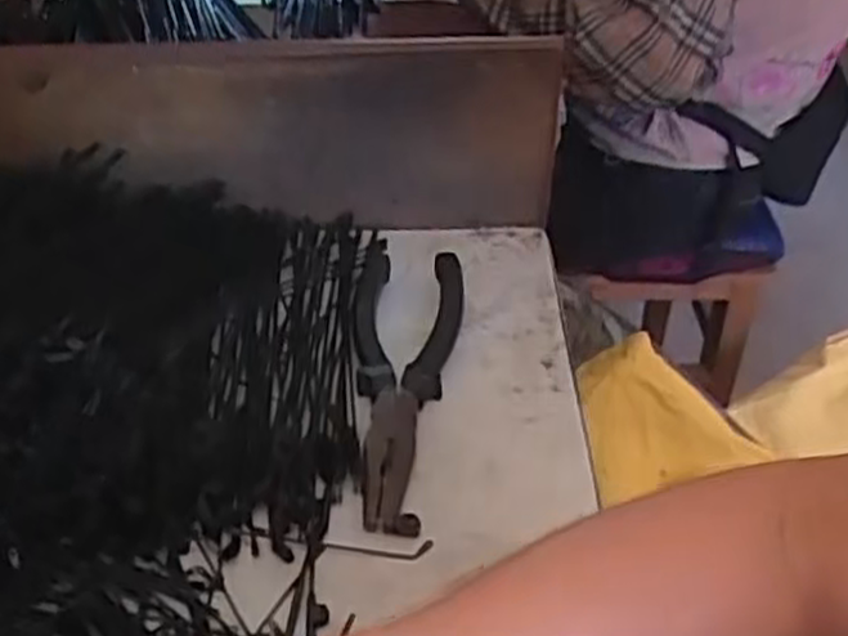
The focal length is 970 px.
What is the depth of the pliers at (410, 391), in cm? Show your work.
Opposite edges: (439, 253), (383, 534)
Real size parallel to the image plane: about 14.2 cm
Apparent size = sqrt((439 - 383)^2 + (534 - 253)^2) = 287 px
Depth = focal length * real size / apparent size = 970 * 14.2 / 287 = 48.0 cm
